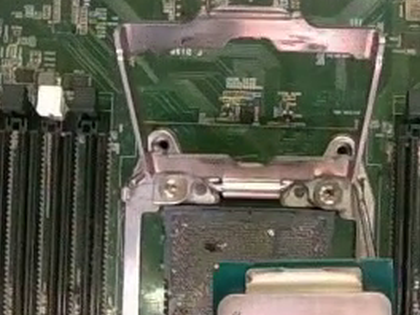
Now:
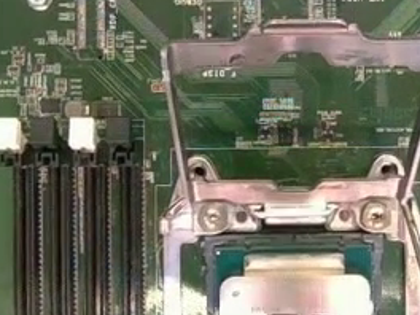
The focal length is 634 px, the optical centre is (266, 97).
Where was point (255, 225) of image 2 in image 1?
[213, 197]
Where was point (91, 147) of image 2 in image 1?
[58, 114]
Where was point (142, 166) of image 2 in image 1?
[108, 137]
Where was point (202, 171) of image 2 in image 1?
[166, 144]
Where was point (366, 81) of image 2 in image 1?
[327, 65]
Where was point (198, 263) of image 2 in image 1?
[157, 231]
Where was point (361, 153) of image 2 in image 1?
[319, 133]
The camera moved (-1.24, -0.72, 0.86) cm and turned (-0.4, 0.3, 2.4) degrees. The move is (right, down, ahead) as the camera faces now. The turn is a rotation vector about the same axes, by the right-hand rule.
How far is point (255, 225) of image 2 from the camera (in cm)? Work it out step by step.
In image 1: (213, 197)
Lens distortion: small
With the camera's turn undone = (213, 197) rotated by (0.4, -0.3, -2.4) degrees = (214, 195)
Parallax in x = 214 - 255 = -41 px
Pixels from centre = 214 - 266 = -52 px
Depth = (focal length * move right - pixels from centre * move ahead) / parallax = (634 * (-1.24) - (-52) * 0.86) / (-41) = (-786.16 - (-44.72)) / (-41) = -741.44 / (-41) = 18.1 cm
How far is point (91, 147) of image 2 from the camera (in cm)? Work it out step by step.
In image 1: (58, 114)
Lens distortion: small
With the camera's turn undone = (58, 114) rotated by (0.4, -0.3, -2.4) degrees = (55, 118)
Parallax in x = 55 - 91 = -36 px
Pixels from centre = 55 - 266 = -211 px
Depth = (focal length * move right - pixels from centre * move ahead) / parallax = (634 * (-1.24) - (-211) * 0.86) / (-36) = (-786.16 - (-181.46)) / (-36) = -604.7 / (-36) = 16.8 cm
